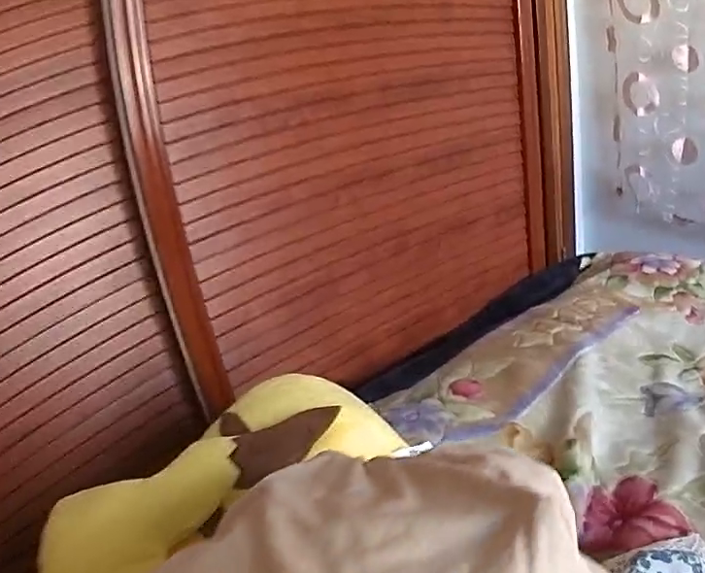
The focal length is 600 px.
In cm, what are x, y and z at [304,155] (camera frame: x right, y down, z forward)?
(-7.0, -17.8, 81.0)

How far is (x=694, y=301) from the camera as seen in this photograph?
95.3 centimetres

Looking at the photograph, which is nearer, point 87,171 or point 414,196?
point 87,171

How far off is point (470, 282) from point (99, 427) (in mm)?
675

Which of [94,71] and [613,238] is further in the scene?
[613,238]

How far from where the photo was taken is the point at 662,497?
0.560 m

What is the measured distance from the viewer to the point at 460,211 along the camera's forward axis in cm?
102.5

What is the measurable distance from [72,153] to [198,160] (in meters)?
0.159

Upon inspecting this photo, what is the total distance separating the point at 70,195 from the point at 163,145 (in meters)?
0.121

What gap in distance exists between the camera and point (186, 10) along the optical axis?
0.661 m

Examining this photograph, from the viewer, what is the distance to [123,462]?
2.315ft

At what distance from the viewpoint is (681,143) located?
1.568 m

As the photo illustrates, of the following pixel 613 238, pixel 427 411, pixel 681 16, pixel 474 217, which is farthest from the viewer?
pixel 613 238

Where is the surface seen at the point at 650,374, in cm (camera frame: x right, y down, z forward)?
(42.3, 11.5, 78.3)

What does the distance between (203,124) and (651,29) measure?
4.680 ft

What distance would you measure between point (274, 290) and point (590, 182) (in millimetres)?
1393

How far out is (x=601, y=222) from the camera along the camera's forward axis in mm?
1864

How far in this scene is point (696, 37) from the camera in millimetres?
1430

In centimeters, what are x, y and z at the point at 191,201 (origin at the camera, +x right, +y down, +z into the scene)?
(-19.7, -10.9, 71.6)

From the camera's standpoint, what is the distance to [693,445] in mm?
623

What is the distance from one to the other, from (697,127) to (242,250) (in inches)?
54.90

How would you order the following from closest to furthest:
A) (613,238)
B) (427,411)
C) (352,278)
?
(427,411) → (352,278) → (613,238)

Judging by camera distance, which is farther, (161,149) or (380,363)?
(380,363)
